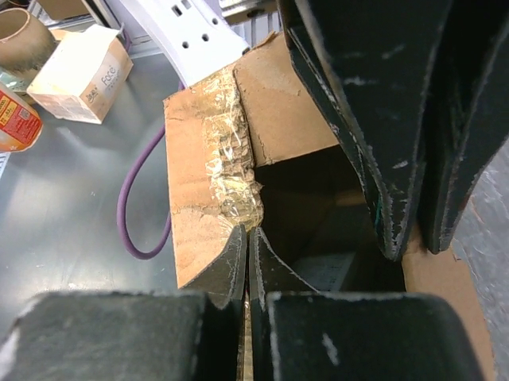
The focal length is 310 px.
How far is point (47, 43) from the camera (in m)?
0.507
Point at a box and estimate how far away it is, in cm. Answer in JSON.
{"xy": [76, 86], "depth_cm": 45.1}
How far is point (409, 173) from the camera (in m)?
0.067
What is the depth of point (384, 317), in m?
0.033
